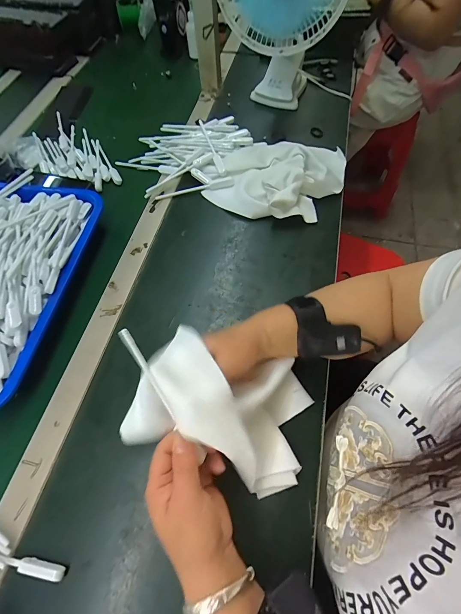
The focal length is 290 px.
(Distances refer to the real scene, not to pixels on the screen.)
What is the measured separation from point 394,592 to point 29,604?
1.094ft

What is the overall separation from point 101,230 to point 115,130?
28.4cm

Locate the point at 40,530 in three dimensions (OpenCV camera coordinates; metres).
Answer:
(-0.198, 0.234, 0.307)

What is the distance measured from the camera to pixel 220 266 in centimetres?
45.6

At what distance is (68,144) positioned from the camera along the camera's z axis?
62.0cm

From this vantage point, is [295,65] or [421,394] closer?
[421,394]

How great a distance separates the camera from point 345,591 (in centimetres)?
23.0

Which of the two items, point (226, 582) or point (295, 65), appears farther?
point (295, 65)

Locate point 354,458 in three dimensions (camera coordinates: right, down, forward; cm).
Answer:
(11.5, 14.1, 27.2)

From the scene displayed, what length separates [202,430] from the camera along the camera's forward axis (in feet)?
0.843

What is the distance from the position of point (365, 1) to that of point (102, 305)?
974 mm

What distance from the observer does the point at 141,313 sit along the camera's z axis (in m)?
0.419

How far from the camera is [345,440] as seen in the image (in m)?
0.282

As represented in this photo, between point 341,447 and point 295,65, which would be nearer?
point 341,447

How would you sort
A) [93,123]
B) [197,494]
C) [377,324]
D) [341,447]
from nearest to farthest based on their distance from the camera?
[197,494] → [341,447] → [377,324] → [93,123]

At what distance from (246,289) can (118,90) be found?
25.88 inches

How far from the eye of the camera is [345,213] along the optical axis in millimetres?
1426

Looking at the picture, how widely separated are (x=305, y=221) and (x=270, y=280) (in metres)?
0.124

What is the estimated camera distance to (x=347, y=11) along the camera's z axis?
71.9 cm

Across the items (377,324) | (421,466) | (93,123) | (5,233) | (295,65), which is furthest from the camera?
(93,123)

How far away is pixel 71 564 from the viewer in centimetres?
29.6

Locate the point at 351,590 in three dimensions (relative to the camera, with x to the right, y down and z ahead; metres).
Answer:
(0.093, 0.217, 0.224)

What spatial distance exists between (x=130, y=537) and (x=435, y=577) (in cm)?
26.8
